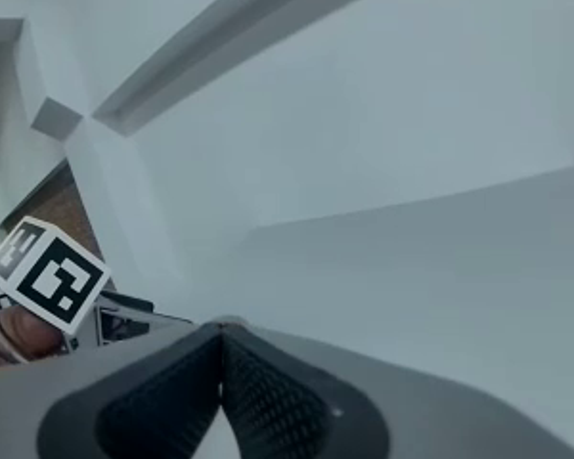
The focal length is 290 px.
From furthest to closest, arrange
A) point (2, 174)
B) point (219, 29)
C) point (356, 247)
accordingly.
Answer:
point (2, 174)
point (219, 29)
point (356, 247)

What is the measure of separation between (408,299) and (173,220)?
44.88 inches

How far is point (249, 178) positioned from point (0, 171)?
3667 mm

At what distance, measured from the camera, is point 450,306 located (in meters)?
0.398

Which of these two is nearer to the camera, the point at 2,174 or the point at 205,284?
the point at 205,284

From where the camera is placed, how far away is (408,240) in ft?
2.041

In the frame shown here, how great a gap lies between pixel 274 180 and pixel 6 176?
11.465 feet

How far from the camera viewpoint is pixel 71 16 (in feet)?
2.897

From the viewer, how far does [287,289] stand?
1.938 feet

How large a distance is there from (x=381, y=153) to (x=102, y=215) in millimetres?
1329

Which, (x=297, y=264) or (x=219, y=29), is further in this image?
(x=219, y=29)

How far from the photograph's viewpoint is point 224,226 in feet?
3.841

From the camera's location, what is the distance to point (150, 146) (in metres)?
1.179

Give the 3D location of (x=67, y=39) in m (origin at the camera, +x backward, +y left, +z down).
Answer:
(-0.959, 1.044, -0.923)

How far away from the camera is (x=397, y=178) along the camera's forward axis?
2.645 feet

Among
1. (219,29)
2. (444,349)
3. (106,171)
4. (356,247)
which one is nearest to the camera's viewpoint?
(444,349)

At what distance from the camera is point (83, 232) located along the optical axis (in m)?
1.925

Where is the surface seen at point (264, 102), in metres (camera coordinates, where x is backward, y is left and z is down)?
(-0.866, 0.060, -0.404)

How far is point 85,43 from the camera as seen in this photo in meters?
0.911

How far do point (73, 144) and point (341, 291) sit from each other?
4.891 ft

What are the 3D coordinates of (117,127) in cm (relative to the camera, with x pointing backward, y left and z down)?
(-121.5, 83.5, -50.2)

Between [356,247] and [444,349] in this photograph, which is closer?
[444,349]

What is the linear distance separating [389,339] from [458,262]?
20.1 centimetres
